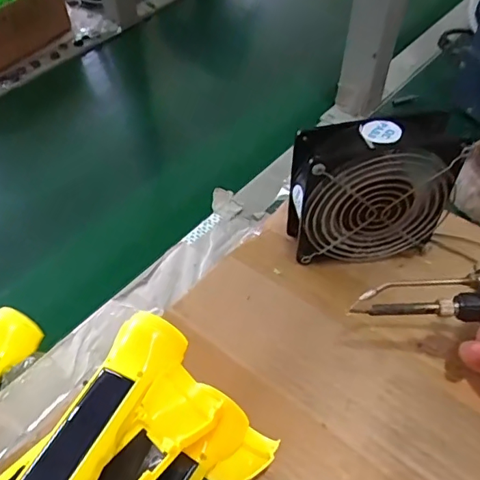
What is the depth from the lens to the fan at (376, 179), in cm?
39.7
